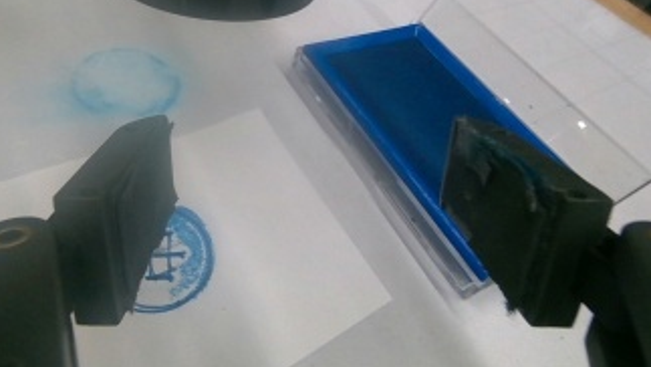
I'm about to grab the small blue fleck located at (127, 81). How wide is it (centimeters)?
5
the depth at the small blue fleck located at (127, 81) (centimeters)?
20
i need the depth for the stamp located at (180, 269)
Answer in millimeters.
154
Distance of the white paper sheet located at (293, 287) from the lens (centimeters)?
16
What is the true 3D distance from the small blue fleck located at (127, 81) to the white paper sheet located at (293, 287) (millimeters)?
119
